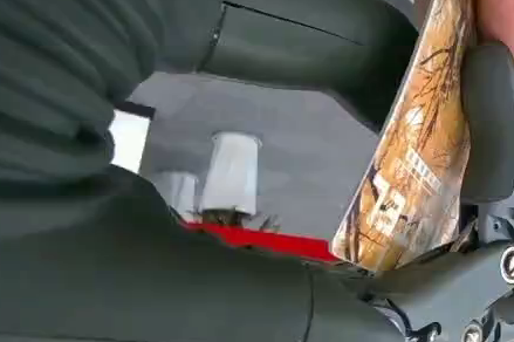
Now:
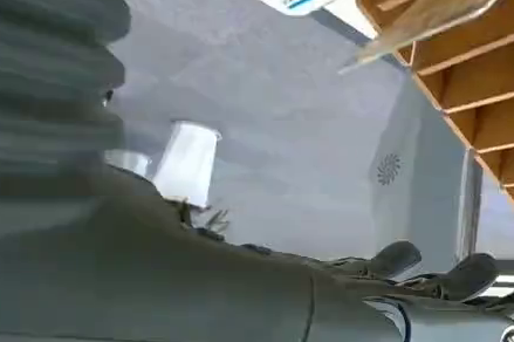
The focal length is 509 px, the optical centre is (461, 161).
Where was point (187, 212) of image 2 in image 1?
[239, 219]
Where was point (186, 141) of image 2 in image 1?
[228, 152]
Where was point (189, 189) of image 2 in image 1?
[236, 197]
